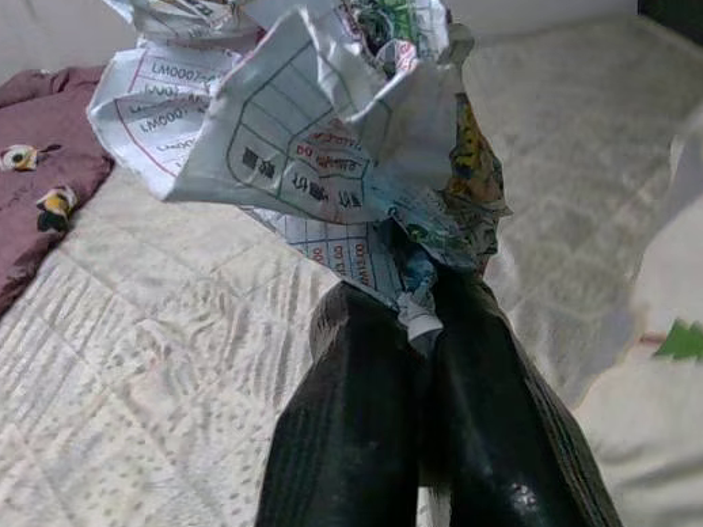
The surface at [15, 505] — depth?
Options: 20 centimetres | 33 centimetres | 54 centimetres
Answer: 54 centimetres
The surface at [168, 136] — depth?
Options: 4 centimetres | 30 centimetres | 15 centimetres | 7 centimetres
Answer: 7 centimetres
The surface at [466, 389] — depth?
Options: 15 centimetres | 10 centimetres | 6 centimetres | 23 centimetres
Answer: 6 centimetres
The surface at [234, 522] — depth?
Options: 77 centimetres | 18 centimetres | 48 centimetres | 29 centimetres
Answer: 48 centimetres
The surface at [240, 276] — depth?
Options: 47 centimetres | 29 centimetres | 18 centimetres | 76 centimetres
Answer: 76 centimetres
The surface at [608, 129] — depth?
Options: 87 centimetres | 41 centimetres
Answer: 87 centimetres
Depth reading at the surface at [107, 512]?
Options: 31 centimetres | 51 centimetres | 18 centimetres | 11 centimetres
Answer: 51 centimetres
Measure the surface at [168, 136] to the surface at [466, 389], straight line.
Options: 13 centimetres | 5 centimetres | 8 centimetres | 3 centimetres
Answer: 5 centimetres
